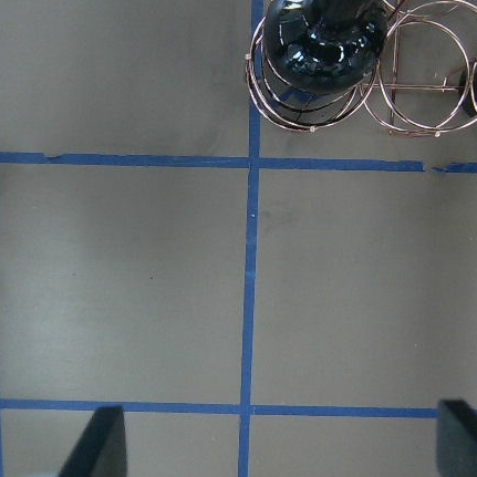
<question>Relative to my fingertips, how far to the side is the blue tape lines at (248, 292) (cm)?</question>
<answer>0.5 cm to the left.</answer>
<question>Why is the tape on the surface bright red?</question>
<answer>It isn't red; the tape is blue.</answer>
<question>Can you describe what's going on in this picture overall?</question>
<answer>A flat grey surface is marked into a grid with strips of tape. A coppery wire rack holding a shiny, dark rounded object sits near the top right, and dark gripper fingers show at the bottom corners. The rest of the surface is mostly bare.</answer>
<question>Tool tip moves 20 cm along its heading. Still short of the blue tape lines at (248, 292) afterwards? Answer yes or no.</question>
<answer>Yes.</answer>
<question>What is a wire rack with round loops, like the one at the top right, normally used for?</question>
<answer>A rack like that is normally used to hold bottles or similar round items in its loops.</answer>
